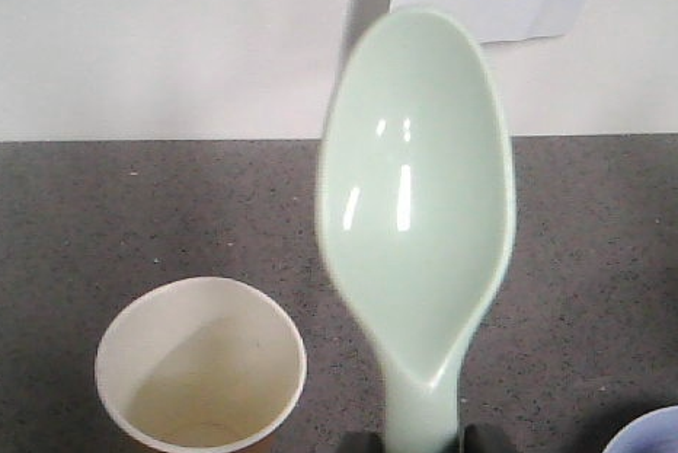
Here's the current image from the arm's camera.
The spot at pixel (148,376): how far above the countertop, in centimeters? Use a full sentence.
The spot at pixel (148,376) is 8.0 cm above the countertop.

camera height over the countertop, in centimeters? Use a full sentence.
The lens's height over the countertop is 41.4 cm.

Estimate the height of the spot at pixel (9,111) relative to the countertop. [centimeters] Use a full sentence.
Measured up from the countertop, the spot at pixel (9,111) is at 2.4 cm.

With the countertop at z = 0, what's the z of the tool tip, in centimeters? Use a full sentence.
To bring its tips level with the countertop, the hand must descend 30.3 cm.

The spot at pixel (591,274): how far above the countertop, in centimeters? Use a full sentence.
The spot at pixel (591,274) is 0.0 cm above the countertop.

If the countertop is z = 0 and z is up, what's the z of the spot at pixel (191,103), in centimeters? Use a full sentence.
Relative to the countertop, the height of the spot at pixel (191,103) is 3.3 cm.

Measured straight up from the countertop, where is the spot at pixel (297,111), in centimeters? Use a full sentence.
Relative to the countertop, the height of the spot at pixel (297,111) is 2.7 cm.

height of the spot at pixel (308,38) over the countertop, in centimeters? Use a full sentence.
The spot at pixel (308,38) is 9.5 cm above the countertop.

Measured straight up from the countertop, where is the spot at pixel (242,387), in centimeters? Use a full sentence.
The spot at pixel (242,387) is 6.6 cm above the countertop.

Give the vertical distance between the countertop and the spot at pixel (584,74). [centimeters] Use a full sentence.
Measured up from the countertop, the spot at pixel (584,74) is at 7.0 cm.

